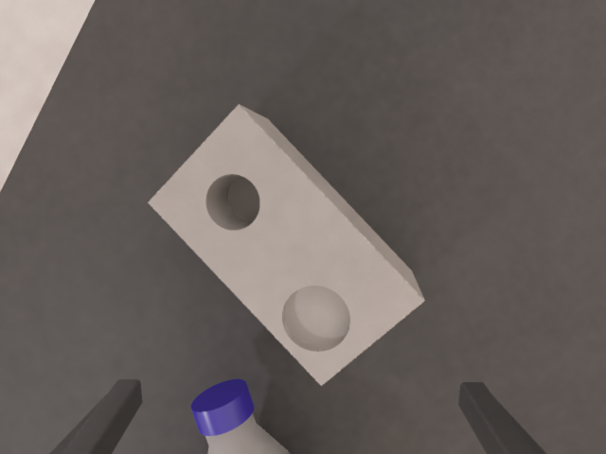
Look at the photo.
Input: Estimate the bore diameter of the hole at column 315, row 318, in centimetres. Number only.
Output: 3.0
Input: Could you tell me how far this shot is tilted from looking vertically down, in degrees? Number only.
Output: 12
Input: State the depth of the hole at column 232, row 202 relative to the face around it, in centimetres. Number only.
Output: 3.0
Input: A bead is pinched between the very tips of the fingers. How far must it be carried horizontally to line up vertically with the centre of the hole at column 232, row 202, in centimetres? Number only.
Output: 6.6
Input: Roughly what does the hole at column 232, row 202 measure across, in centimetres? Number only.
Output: 2.5
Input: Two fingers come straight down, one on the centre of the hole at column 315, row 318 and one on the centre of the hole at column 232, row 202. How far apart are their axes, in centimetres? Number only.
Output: 6.3
